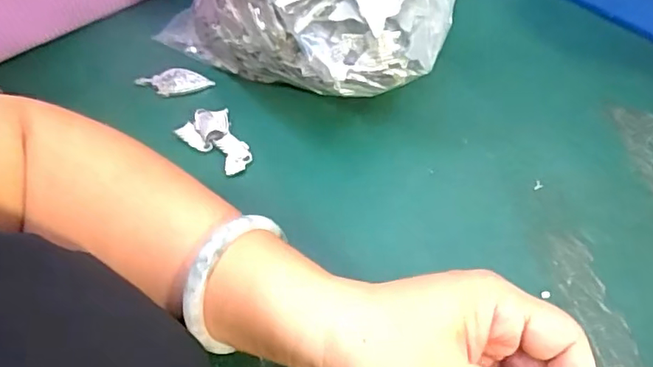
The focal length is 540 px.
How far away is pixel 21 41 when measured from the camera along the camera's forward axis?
1.499 ft

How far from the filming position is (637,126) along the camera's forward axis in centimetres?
39.9

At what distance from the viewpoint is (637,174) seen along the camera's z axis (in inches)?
14.75

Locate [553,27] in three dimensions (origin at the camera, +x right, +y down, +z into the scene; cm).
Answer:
(19.7, -13.5, 47.0)

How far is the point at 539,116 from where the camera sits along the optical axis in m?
0.411

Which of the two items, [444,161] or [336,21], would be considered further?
[444,161]

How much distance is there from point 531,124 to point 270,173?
0.198 m

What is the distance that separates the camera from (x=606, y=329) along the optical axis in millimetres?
314

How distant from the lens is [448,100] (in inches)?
16.58

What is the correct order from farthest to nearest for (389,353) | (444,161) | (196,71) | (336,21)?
(196,71)
(444,161)
(336,21)
(389,353)

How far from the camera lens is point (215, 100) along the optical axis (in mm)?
424

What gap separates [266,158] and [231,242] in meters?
0.155

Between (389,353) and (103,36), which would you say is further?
(103,36)

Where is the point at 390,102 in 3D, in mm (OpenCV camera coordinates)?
(49, -62, 418)

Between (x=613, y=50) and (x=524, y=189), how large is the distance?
0.172 meters

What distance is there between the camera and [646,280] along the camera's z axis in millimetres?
330

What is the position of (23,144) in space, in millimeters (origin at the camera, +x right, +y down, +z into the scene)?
(-150, -19, 273)

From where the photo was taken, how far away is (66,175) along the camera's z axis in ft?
0.880

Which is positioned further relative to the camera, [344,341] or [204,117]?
[204,117]

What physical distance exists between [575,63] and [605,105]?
0.050m

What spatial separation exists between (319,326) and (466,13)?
0.356 metres

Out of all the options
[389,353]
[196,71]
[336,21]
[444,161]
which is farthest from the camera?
[196,71]

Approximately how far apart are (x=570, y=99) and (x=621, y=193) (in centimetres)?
9.0
